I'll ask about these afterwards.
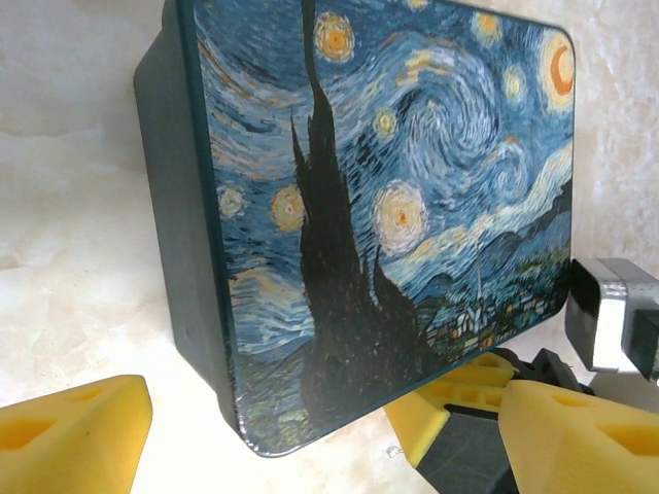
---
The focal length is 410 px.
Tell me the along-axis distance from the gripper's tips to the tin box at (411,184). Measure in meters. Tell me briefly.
About 0.055 meters, forward only.
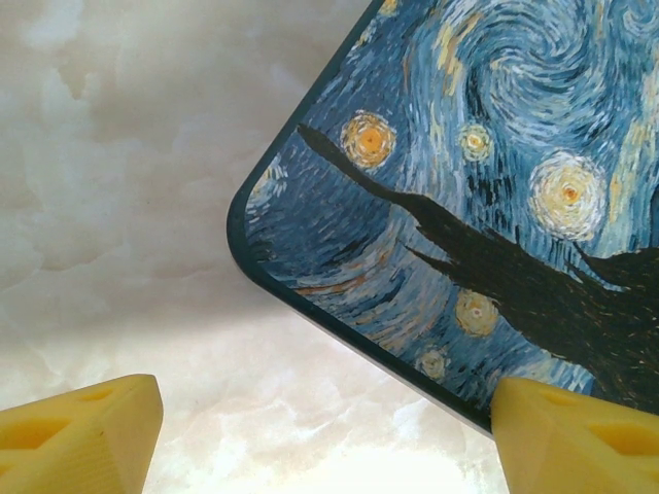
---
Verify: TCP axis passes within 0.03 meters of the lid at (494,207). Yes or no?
No.
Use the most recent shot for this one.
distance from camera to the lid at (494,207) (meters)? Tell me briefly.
Depth: 0.147 meters.
